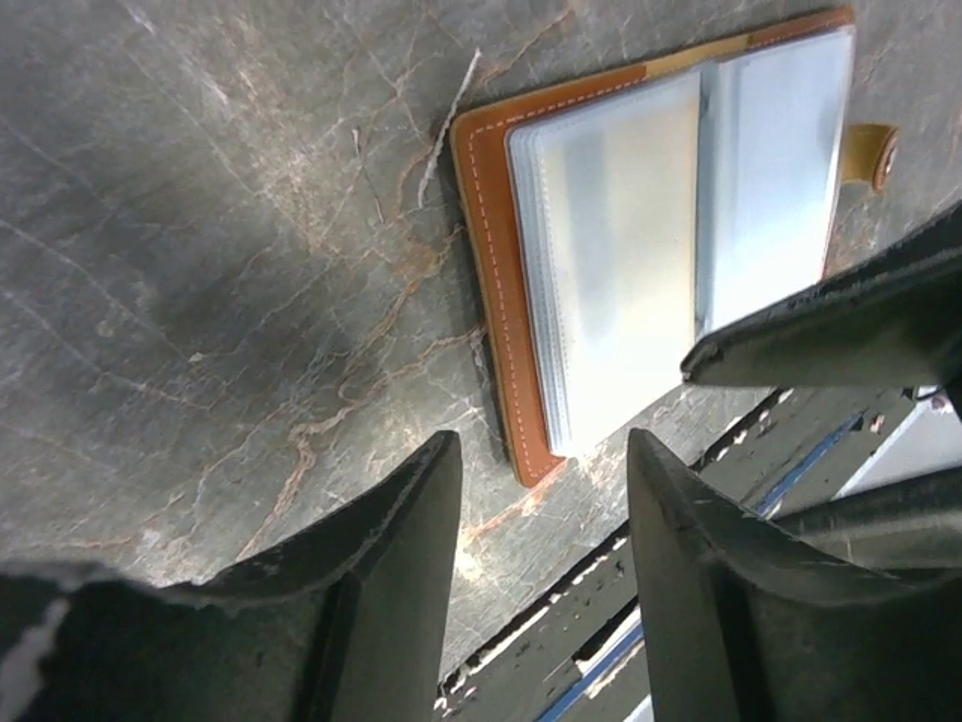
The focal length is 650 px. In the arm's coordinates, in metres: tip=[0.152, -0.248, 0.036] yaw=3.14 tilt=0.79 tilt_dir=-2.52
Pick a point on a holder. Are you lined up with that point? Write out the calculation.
Holder: at (653, 256)
Where the gripper would land if it went straight down: (468, 395)
Offset right in the image ≈ 0.057 m
Offset up in the image ≈ 0.028 m
Image right, in the arm's axes = (cos(yaw), sin(yaw)) = (cos(3.14), sin(3.14)) = (-1.000, 0.002)
Image up, in the arm's axes = (-sin(yaw), cos(yaw)) = (-0.002, -1.000)
Move = offset right * image right + offset up * image up = 0.057 * (-1.000, 0.002) + 0.028 * (-0.002, -1.000) = (-0.057, -0.028) m
New position = tip + move = (0.152, -0.248) + (-0.057, -0.028) = (0.095, -0.276) m
Length of the move = sqrt((-0.057)^2 + (-0.028)^2) = 0.064 m
Lined up (within 0.02 m)? 0.064 >= 0.02, so no
